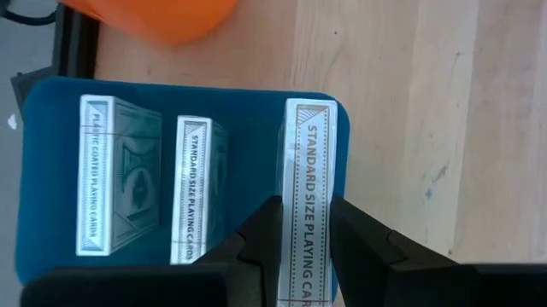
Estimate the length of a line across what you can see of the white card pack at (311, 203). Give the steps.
Physical size ≈ 1.7 cm
Edge pixels: (281, 202), (330, 204)
Size in the image = √((330 − 281)² + (204 − 202)²) = 49 px
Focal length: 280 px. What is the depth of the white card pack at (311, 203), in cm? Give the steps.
Depth = focal length × physical size ÷ size in the image = 280 × 1.7 ÷ 49 = 9.7 cm
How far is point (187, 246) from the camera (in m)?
0.150
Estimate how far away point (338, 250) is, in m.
0.088
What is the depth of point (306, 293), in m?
0.094
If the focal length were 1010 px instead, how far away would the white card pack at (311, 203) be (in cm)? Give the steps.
Depth = focal length × physical size ÷ size in the image = 1010 × 1.7 ÷ 49 = 35.0 cm
